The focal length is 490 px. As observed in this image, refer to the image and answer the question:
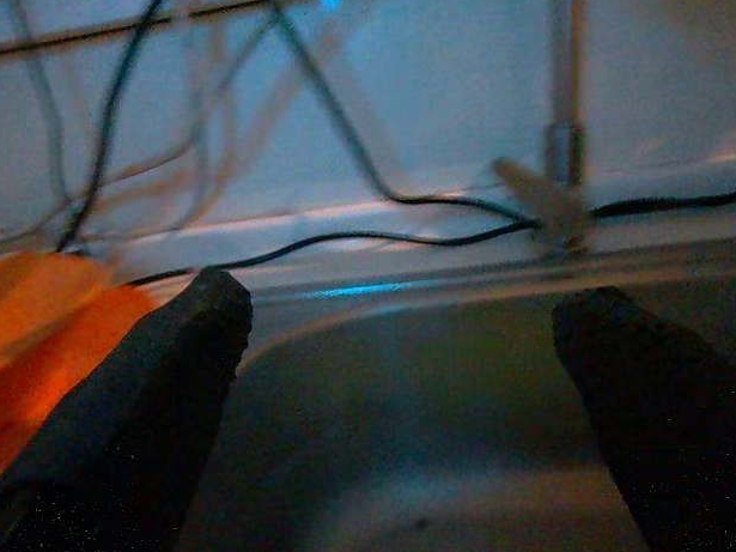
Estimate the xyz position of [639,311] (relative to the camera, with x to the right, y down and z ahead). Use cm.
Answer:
(4.8, 0.6, 8.3)

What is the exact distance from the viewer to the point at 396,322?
321 millimetres

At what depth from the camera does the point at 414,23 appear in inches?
12.50

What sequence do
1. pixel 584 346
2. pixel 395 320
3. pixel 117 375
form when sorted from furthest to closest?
pixel 395 320 > pixel 584 346 > pixel 117 375

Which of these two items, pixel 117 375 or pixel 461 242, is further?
pixel 461 242

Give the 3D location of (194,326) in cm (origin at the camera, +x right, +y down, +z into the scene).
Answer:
(-2.8, 0.8, 7.7)

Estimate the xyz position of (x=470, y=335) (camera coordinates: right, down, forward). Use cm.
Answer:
(6.9, 4.0, 32.0)

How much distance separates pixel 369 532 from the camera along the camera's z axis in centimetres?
34.4

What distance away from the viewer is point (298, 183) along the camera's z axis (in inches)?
15.33

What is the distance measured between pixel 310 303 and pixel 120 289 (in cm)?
13.7

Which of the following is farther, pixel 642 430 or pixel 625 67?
pixel 625 67

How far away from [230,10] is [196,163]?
0.392ft

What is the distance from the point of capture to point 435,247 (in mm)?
378

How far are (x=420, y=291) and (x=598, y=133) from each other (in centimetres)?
18.3

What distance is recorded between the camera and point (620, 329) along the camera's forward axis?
81mm

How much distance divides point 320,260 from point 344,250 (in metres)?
0.022

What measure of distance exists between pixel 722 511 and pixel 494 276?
273mm

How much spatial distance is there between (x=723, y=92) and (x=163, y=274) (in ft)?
1.485

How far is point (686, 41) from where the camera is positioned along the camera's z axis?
1.032 ft

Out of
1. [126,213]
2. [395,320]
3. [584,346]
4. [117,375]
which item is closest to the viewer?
[117,375]

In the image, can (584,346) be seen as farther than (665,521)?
Yes

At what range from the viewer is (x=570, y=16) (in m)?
0.287

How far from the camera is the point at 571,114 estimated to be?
311 mm
